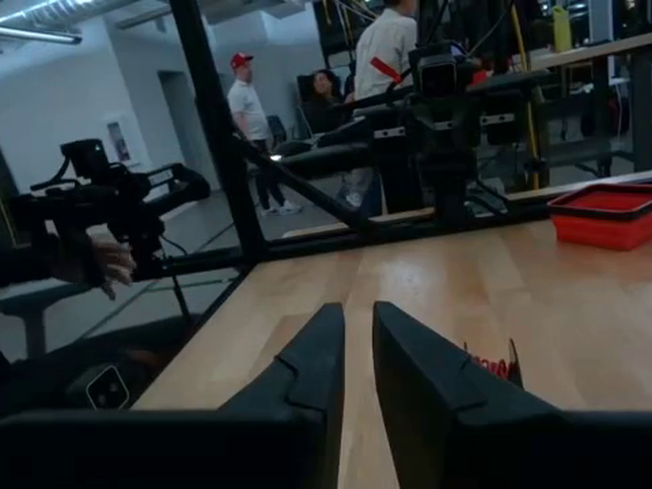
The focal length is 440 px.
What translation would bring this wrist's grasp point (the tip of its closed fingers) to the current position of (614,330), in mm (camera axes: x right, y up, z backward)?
(249, -58, -287)

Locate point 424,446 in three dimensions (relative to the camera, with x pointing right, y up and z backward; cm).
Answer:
(1.6, -3.3, -7.1)

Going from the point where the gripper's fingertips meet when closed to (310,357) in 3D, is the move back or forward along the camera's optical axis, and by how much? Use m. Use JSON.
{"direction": "back", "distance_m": 0.035}

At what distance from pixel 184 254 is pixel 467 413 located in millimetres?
897

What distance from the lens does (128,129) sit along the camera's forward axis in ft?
16.813

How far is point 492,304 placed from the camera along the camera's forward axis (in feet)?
1.596

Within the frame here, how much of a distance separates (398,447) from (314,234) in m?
0.748

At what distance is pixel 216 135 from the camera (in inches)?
29.73

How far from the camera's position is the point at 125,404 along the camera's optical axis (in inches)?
18.43

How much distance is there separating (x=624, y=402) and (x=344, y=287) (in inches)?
14.38

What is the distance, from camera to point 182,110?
5.655 meters

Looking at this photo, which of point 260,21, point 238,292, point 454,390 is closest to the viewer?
point 454,390

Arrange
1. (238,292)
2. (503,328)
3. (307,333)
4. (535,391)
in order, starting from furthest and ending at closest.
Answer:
(238,292) → (503,328) → (535,391) → (307,333)

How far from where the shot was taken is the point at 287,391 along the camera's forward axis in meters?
0.063

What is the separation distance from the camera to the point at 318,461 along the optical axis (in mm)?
53

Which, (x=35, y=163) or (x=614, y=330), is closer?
(x=614, y=330)

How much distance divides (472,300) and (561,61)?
2223mm

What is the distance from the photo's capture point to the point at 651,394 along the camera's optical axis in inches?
12.53

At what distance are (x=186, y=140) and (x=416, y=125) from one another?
18.529ft

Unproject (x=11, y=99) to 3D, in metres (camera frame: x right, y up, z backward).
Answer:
(-3.516, 1.615, -4.819)

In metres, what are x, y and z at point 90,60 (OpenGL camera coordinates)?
(-2.664, 2.077, -4.901)

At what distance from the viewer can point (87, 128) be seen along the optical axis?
5.025 metres

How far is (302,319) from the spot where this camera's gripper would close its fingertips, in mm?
454

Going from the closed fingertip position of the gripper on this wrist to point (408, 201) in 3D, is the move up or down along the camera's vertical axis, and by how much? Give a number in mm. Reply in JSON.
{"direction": "up", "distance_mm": 131}

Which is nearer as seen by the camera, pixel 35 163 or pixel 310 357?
pixel 310 357

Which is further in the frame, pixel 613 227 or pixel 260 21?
pixel 260 21

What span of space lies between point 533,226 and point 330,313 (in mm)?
674
